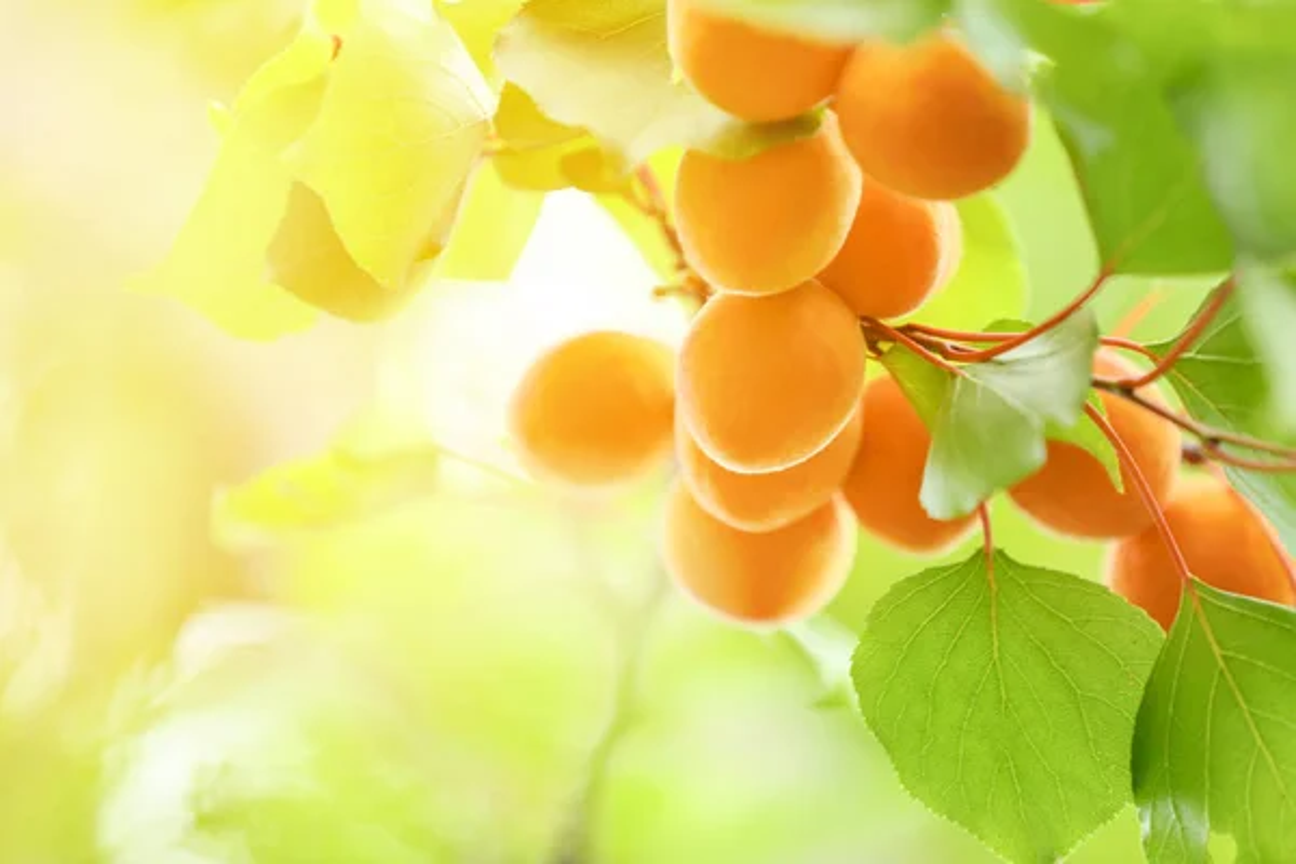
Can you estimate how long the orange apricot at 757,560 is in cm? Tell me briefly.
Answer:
Best guess, 4.6 cm.
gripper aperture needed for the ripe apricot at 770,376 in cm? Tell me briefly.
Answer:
Approximately 4.3 cm.
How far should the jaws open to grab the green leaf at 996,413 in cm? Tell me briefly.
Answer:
Around 4.7 cm, I'd say.
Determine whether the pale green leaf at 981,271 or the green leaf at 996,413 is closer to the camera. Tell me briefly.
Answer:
It looks like the green leaf is nearer.
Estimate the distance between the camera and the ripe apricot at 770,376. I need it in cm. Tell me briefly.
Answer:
Roughly 43.6 cm.
